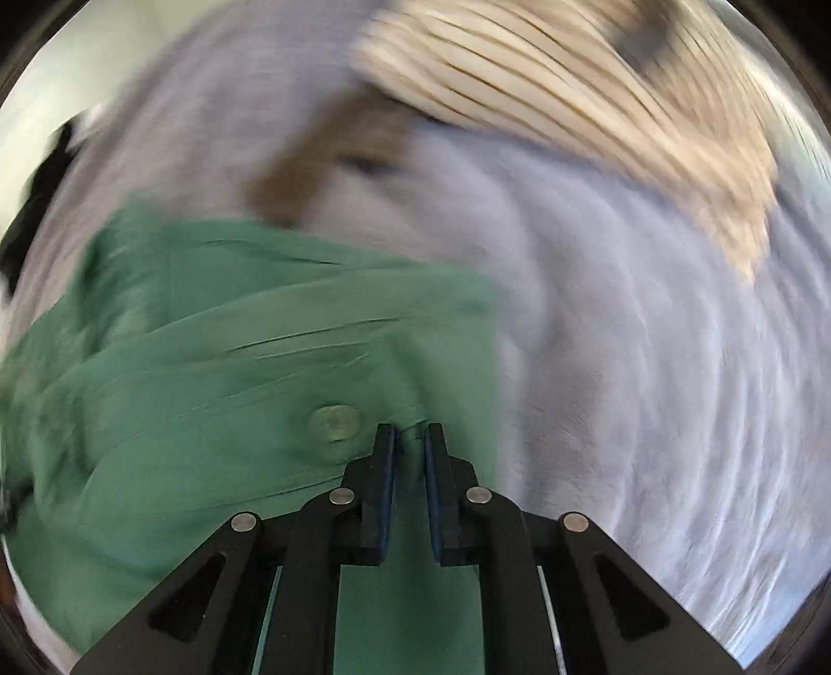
For the green trousers located at column 234, row 364 to reach the location of the round button located at column 335, row 422, what distances along the camera's left/right, up/down and forward/back are needed?
A. right 5.1 cm, then down 2.5 cm, then back 0.2 cm
B. left 5.1 cm, then up 2.5 cm, then back 0.2 cm
C. right 5.1 cm, then up 2.5 cm, then back 0.2 cm
D. left 5.1 cm, then down 2.5 cm, then back 0.2 cm
-> A
If the fingers spread to 4 cm, is the round button too wide for them?
A. No
B. Yes
-> A
